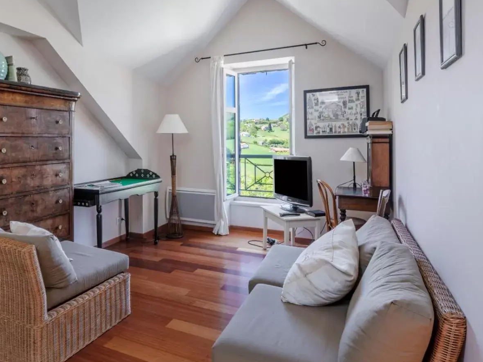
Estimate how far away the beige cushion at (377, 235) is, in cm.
202.0
